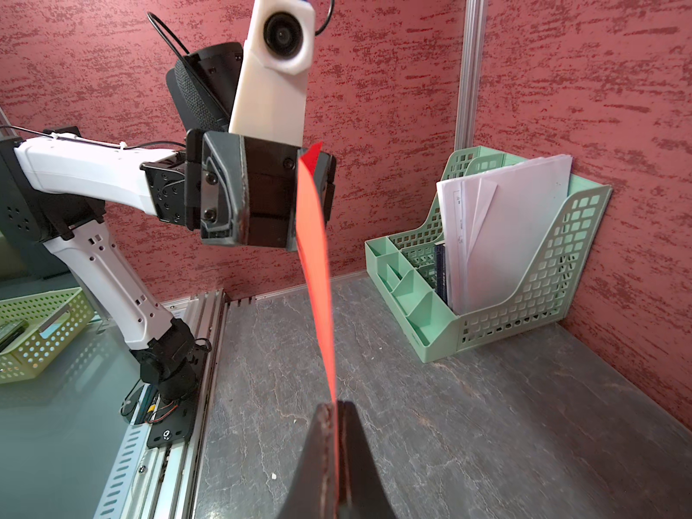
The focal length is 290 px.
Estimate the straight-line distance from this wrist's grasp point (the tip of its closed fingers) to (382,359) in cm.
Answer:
51.6

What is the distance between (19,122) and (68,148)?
45.9 centimetres

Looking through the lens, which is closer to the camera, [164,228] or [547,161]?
[547,161]

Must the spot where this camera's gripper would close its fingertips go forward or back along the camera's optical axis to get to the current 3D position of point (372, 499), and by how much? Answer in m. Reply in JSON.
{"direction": "back", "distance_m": 0.035}

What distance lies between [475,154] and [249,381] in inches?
28.41

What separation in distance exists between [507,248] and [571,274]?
137 mm

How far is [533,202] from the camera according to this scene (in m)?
0.536

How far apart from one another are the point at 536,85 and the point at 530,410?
1.821 ft

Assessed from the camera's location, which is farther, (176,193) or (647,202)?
(647,202)

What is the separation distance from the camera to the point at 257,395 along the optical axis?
0.543 metres

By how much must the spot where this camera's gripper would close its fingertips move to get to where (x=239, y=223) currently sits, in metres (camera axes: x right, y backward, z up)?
(-0.047, -0.040, 0.065)

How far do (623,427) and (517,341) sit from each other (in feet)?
0.586

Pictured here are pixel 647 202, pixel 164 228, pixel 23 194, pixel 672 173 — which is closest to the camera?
pixel 23 194

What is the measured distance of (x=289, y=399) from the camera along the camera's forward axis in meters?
0.531

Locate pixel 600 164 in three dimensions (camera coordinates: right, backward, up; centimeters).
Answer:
(42.2, -50.0, 14.8)

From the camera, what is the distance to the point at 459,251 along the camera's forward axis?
540mm

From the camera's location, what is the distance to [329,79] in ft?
2.167

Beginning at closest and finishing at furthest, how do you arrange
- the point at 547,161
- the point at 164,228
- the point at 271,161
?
the point at 271,161
the point at 547,161
the point at 164,228

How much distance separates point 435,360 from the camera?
57.4 cm

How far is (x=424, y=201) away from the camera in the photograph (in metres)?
0.869

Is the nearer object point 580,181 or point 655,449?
point 655,449

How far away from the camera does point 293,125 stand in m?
0.195

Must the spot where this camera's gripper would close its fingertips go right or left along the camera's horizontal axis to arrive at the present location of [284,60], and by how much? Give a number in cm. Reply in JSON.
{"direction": "left", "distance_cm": 3.2}

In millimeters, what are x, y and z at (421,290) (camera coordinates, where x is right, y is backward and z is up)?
(164, -651, -64)

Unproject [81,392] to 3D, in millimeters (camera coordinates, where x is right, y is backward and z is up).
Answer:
(-542, -576, -254)

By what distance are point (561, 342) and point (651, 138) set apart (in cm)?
34.7

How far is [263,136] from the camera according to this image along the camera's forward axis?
192 millimetres
